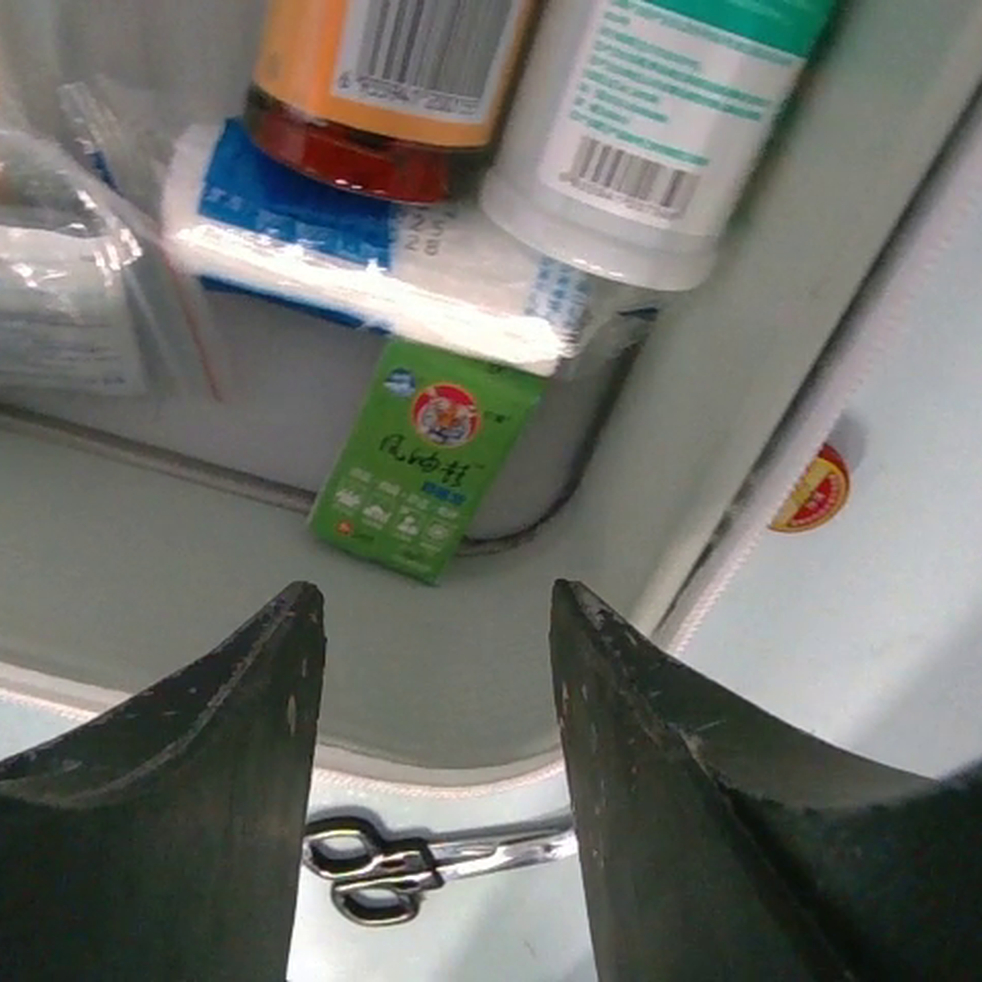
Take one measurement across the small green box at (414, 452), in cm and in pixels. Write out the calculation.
True size ~ 3.4 cm
Opposite edges: (355, 425), (491, 487)
Size in the image = sqrt((491 - 355)**2 + (487 - 425)**2) = 149 px
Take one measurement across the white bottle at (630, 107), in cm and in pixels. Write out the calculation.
True size ~ 4.1 cm
Opposite edges: (526, 70), (760, 154)
Size in the image = sqrt((760 - 526)**2 + (154 - 70)**2) = 249 px
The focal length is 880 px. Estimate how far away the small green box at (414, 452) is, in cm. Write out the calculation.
Distance = focal length * true size / size in the image = 880 * 3.4 / 149 = 20.1 cm
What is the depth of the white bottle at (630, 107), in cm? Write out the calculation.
Distance = focal length * true size / size in the image = 880 * 4.1 / 249 = 14.5 cm
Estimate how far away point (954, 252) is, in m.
0.195
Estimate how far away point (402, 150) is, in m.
0.145
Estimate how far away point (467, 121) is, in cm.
14.6
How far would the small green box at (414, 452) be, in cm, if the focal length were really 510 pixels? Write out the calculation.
Distance = focal length * true size / size in the image = 510 * 3.4 / 149 = 11.6 cm
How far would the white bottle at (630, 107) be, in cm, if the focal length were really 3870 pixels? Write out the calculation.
Distance = focal length * true size / size in the image = 3870 * 4.1 / 249 = 63.7 cm
